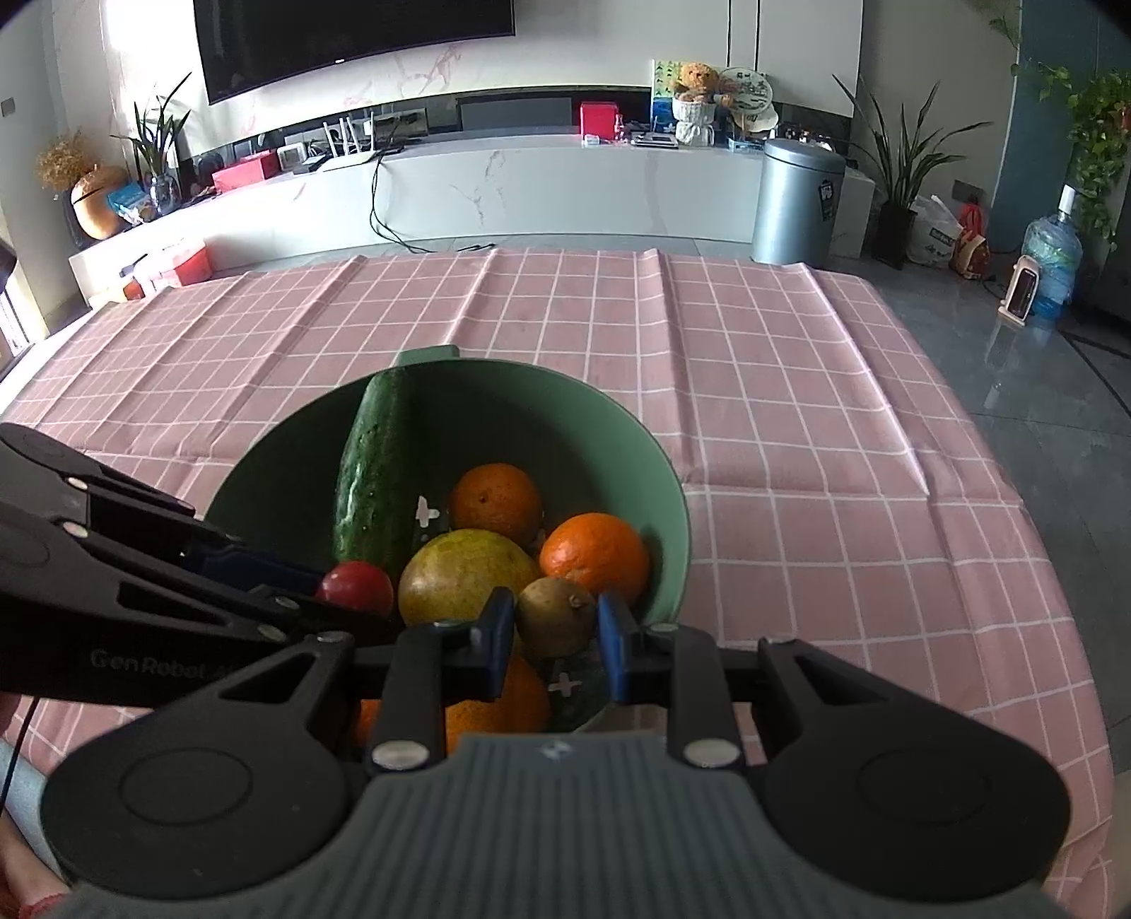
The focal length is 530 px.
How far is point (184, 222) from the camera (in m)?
1.531
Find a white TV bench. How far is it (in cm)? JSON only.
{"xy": [531, 190], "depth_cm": 149.8}
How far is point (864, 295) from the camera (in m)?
0.472
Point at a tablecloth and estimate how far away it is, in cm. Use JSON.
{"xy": [812, 395], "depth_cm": 35.2}
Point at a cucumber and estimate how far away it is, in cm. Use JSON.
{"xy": [374, 481], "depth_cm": 21.3}
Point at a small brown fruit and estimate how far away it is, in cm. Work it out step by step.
Pixel: (555, 615)
Edges: (556, 577), (556, 660)
Size in the image = 660 - 577 = 83 px
True size: about 2.2 cm
Depth = focal length * true size / size in the image = 530 * 2.2 / 83 = 14.0 cm
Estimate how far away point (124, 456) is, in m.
0.332
